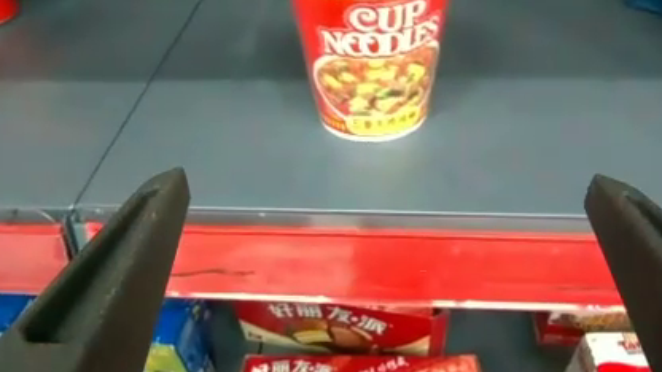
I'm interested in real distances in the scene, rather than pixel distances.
> need distance point (467, 166) to point (349, 129)
Say it as you would aloud.
Seventy millimetres
> Tell me the distance from the viewpoint to point (349, 129). Say it as you would aloud.
Three hundred two millimetres
> Could you check if point (368, 202) is closer to the camera than 210 millimetres? Write 1 for yes and 0 for no.
0
> Under 130 millimetres from the camera, point (467, 166)? Write 1 for yes and 0 for no.
0
> Could you estimate how far point (83, 348) is from the camera? Say it as you would aloud.
Seventy-four millimetres
> What's the camera's distance to point (212, 112)? Say it as you would aloud.
Three hundred forty-two millimetres
> please estimate depth for point (537, 302)
Say it as you would aloud.
Two hundred fifty-seven millimetres
> dist point (83, 348) to point (537, 302)? Say it as you would aloud.
Two hundred thirty-two millimetres
